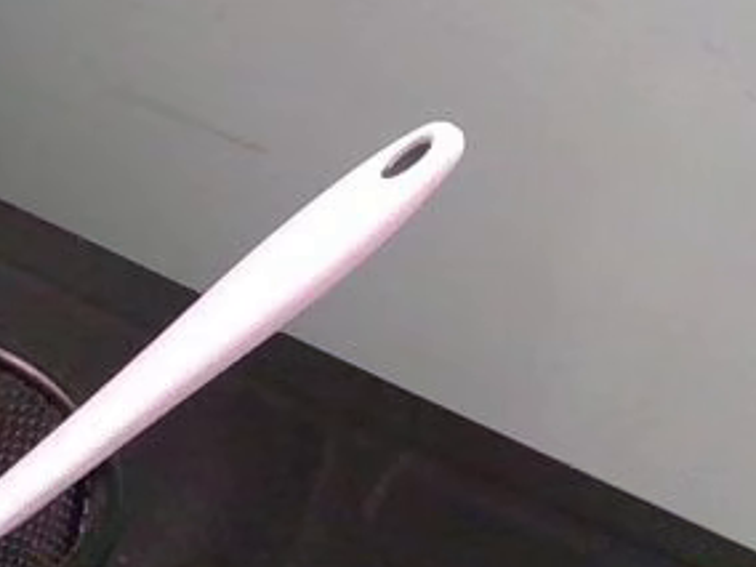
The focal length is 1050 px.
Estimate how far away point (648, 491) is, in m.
0.770
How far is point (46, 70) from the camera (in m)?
0.789
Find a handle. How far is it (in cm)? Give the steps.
Pixel: (310, 254)
Edge pixels: (156, 338), (197, 388)
Size in pixels = √((197 − 156)² + (388 − 338)²) = 65 px
Physical size ≈ 1.2 cm
Distance from the camera = focal length × physical size / size in pixels = 1050 × 1.2 / 65 = 19.4 cm
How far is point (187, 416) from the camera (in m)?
0.378
